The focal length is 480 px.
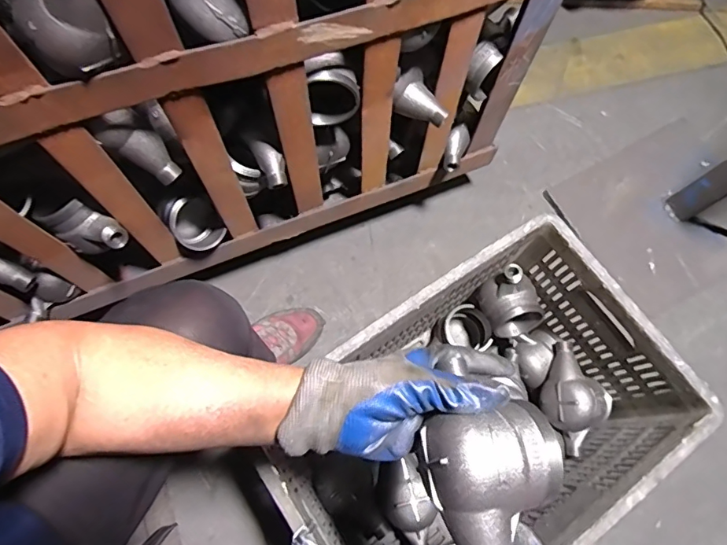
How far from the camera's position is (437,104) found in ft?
1.955

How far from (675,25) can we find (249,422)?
4.157 feet

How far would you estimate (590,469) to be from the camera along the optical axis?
64.1 cm

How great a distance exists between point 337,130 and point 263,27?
222 mm

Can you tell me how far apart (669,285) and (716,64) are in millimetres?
557

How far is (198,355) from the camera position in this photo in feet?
1.134

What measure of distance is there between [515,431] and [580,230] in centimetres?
68.6

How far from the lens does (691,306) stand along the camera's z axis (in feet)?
2.845

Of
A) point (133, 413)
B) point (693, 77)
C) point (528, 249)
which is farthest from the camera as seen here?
point (693, 77)

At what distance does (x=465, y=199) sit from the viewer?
0.923m

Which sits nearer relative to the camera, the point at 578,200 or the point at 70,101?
the point at 70,101

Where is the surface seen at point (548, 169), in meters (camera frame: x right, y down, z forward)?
(0.372, -0.207, 0.967)

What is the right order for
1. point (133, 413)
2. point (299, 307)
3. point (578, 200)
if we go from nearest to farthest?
point (133, 413), point (299, 307), point (578, 200)

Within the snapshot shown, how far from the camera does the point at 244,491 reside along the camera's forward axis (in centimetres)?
74.3

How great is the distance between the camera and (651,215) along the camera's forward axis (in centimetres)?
91.3

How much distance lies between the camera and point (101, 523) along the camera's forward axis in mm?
388

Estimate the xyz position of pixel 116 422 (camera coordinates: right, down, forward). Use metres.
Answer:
(-0.161, 0.098, 0.316)

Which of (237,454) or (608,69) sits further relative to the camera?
(608,69)

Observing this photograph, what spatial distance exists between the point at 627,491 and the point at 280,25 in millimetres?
587

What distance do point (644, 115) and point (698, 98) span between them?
14.0 cm

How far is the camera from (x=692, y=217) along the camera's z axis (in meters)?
0.903

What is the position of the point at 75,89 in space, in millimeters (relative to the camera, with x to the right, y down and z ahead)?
(-235, -149, 397)

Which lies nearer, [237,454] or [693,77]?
[237,454]
